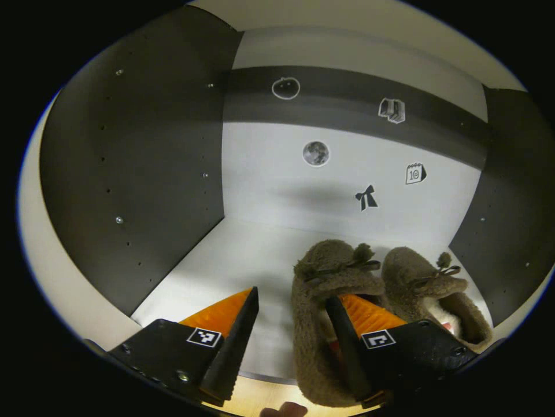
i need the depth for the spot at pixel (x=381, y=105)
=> I'd estimate 0.201 m.
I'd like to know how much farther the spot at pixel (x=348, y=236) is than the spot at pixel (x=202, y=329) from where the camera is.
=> It's 0.264 m deeper.
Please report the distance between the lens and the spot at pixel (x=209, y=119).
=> Close to 0.225 m.
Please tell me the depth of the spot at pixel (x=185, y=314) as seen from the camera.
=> Around 0.148 m.
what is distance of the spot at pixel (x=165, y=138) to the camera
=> The camera is 0.157 m from the spot at pixel (x=165, y=138).
